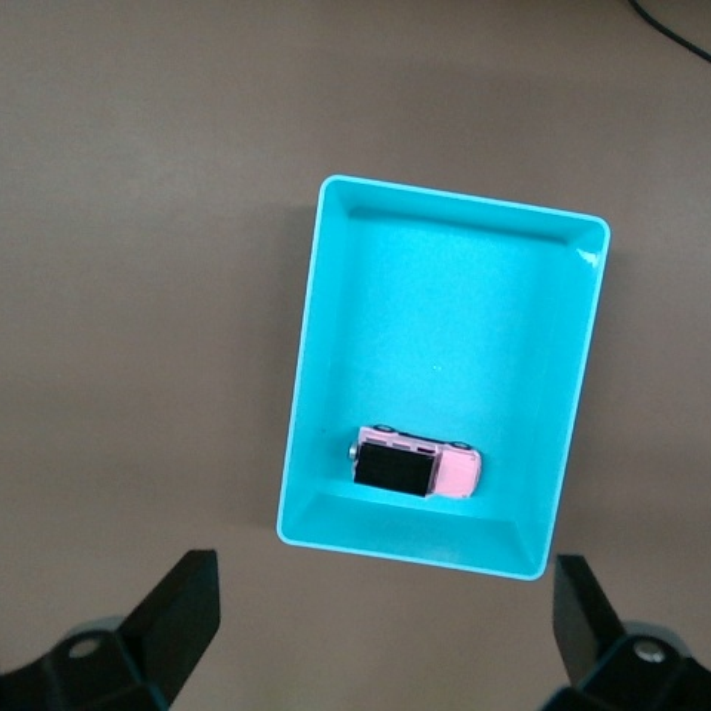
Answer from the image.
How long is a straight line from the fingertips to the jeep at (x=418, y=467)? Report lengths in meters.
0.383 meters
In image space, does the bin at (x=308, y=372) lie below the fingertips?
no
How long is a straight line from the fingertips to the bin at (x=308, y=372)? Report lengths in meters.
0.373 meters
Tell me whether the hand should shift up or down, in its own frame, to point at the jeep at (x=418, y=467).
down
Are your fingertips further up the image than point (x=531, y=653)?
yes
